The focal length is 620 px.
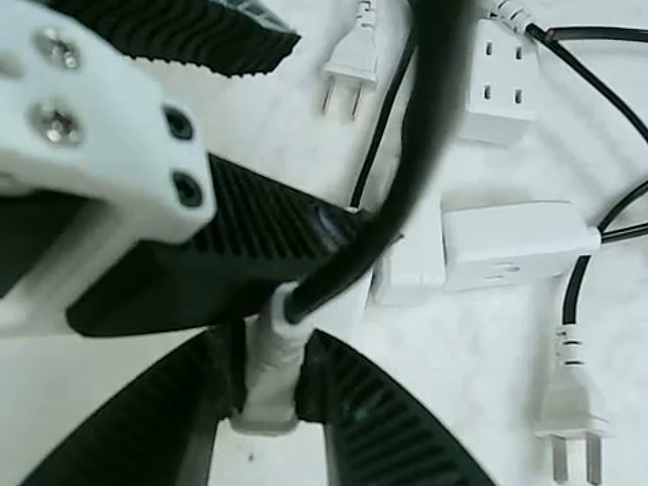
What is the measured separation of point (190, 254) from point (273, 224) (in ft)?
0.07

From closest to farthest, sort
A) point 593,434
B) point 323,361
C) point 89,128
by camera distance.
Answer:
point 89,128
point 323,361
point 593,434

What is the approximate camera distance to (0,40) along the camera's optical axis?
0.07 metres

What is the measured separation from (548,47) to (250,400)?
216 mm

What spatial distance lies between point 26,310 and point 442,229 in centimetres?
16.3

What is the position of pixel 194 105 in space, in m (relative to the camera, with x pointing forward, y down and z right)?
(0.281, -0.063, -0.059)

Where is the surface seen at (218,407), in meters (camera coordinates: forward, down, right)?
(0.118, 0.031, -0.020)

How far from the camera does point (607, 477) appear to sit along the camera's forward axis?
21.6 centimetres

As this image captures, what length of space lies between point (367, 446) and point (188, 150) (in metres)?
0.05

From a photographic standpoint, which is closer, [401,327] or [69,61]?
[69,61]

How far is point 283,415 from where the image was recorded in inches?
5.00

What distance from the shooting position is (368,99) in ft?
0.94

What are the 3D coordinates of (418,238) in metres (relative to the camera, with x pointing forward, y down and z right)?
(0.229, -0.002, 0.034)

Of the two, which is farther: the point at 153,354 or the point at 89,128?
the point at 153,354

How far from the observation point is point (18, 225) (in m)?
0.08

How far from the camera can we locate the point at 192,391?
0.11 m

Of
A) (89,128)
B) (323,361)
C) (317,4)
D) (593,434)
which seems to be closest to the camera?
(89,128)

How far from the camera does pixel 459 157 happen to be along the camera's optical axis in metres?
0.27

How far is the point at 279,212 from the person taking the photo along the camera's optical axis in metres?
0.12

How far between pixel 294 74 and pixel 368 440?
222mm

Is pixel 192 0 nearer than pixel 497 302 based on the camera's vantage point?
Yes

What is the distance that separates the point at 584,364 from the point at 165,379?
0.17 metres

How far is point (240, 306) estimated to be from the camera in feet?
0.37
